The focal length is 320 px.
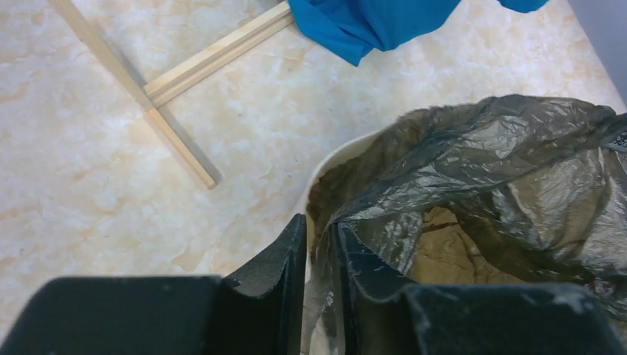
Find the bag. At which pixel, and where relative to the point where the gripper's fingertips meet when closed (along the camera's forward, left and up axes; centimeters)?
(503, 155), offset (2.3, -10.0, 3.1)

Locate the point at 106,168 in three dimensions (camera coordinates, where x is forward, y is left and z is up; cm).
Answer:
(40.1, 26.9, 1.2)

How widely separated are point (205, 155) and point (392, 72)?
12.19 inches

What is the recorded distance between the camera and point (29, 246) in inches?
14.62

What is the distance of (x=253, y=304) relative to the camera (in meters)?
0.051

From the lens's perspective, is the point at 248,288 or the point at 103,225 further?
the point at 103,225

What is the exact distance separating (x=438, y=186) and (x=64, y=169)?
1.451ft

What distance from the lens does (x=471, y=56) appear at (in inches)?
21.03

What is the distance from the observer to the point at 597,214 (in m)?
0.212

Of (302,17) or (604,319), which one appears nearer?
(604,319)

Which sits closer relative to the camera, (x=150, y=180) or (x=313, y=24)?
(x=150, y=180)

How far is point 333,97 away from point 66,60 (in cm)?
36.0

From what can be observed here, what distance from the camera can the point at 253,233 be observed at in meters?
0.421

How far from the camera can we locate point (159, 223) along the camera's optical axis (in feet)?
1.317

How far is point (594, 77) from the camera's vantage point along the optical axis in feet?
1.887

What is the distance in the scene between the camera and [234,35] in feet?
1.370

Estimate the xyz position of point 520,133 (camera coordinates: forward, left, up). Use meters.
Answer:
(0.175, -0.112, 0.024)

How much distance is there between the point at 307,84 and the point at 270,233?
221 millimetres
